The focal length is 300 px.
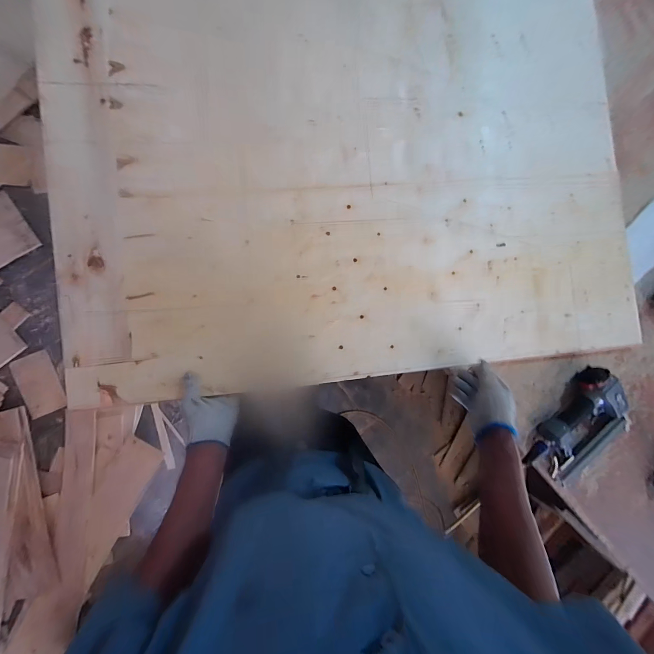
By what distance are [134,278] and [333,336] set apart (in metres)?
0.393

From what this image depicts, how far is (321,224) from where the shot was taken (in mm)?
606

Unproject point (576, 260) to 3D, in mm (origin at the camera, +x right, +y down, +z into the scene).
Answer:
(574, -152, 681)

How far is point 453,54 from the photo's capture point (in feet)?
2.171

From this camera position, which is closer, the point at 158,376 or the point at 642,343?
the point at 158,376

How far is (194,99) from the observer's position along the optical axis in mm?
580

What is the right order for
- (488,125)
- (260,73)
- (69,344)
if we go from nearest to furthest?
(69,344) → (260,73) → (488,125)

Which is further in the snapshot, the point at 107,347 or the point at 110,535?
the point at 110,535

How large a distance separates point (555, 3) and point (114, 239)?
1142mm

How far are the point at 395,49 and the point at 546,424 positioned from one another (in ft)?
2.898

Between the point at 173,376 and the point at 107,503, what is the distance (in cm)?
116.2

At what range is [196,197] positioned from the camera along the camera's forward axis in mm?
573

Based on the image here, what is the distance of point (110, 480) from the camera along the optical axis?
128.1cm

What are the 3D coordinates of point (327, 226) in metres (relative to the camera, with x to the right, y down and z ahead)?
(0.001, -0.206, 0.608)

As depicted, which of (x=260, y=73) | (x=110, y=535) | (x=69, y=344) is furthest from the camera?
(x=110, y=535)

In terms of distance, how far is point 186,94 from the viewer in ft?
1.900

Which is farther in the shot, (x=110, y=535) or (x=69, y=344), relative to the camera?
(x=110, y=535)

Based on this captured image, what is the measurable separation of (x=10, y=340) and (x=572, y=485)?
79.03 inches

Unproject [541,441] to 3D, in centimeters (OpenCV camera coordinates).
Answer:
(46.9, 25.2, 65.0)

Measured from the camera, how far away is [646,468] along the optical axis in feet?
2.284

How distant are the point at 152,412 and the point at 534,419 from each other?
4.647ft

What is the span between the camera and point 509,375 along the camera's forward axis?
0.655 meters

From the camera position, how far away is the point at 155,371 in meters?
0.562
